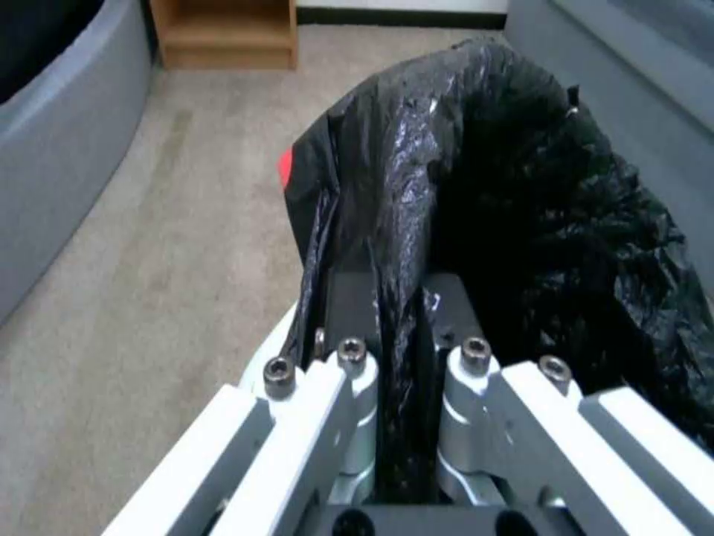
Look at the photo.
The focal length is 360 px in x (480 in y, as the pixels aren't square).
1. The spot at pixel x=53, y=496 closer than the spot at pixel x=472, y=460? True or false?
false
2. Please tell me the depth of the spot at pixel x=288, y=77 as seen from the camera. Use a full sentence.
Along the camera's viewing axis, the spot at pixel x=288, y=77 is 43.7in out.
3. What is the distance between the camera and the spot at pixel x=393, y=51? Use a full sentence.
In this image, the depth of the spot at pixel x=393, y=51 is roughly 50.1in.
